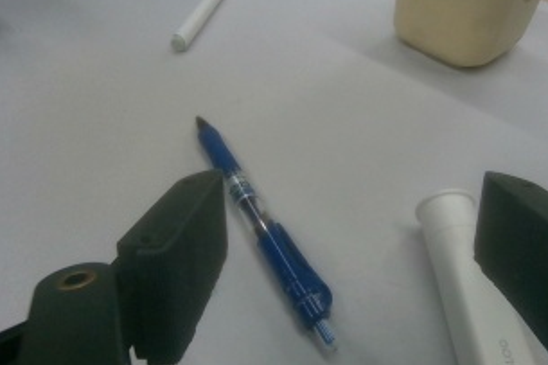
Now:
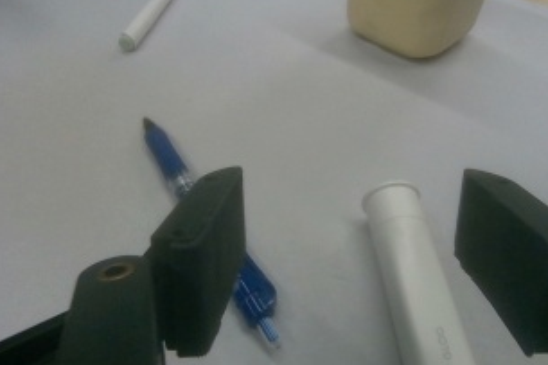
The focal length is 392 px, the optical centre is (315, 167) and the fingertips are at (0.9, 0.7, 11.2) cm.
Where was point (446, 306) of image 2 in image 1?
[508, 318]
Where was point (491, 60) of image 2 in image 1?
[540, 70]
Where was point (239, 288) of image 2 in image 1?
[296, 289]
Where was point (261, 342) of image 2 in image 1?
[317, 344]
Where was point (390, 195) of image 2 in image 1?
[447, 203]
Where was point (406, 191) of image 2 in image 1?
[463, 200]
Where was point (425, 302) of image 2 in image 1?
[487, 313]
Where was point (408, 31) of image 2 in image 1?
[458, 40]
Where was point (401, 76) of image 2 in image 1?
[448, 84]
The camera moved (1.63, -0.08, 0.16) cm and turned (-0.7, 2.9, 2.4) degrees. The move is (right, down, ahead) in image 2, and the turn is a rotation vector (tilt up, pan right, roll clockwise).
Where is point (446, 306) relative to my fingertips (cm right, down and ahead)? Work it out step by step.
Match in image 1: (508, 318)
Lens distortion: small
Without the rotation = (508, 318) rotated by (0.7, -2.9, -2.4) degrees = (489, 302)
Shift in x = 489 - 446 = 43 px
Pixels from centre = 489 - 315 = 174 px
Depth = (focal length * move right - pixels from centre * move ahead) / shift = (392 * 1.63 - 174 * 0.16) / 43 = (638.96 - 27.84) / 43 = 611.12 / 43 = 14.2 cm
Right of the camera = (x - centre x) * depth / focal length = (446 - 315) * 14.2 / 392 = 4.7 cm
Down from the camera = (y - centre y) * depth / focal length = (306 - 167) * 14.2 / 392 = 5.0 cm
Offset = (right, down, depth) - fingertips = (4.7, 5.0, 14.2) - (0.9, 0.7, 11.2) = (3.8, 4.3, 3.0) cm
Between the fingers? no
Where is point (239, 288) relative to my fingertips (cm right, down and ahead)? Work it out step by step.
Match in image 1: (296, 289)
Lens distortion: small
Without the rotation = (296, 289) rotated by (0.7, -2.9, -2.4) degrees = (281, 285)
Shift in x = 281 - 239 = 42 px
Pixels from centre = 281 - 315 = -34 px
Depth = (focal length * move right - pixels from centre * move ahead) / shift = (392 * 1.63 - (-34) * 0.16) / 42 = (638.96 - (-5.44)) / 42 = 644.4 / 42 = 15.3 cm
Right of the camera = (x - centre x) * depth / focal length = (239 - 315) * 15.3 / 392 = -3.0 cm
Down from the camera = (y - centre y) * depth / focal length = (288 - 167) * 15.3 / 392 = 4.7 cm
Offset = (right, down, depth) - fingertips = (-3.0, 4.7, 15.3) - (0.9, 0.7, 11.2) = (-3.9, 4.0, 4.1) cm
Between the fingers? no
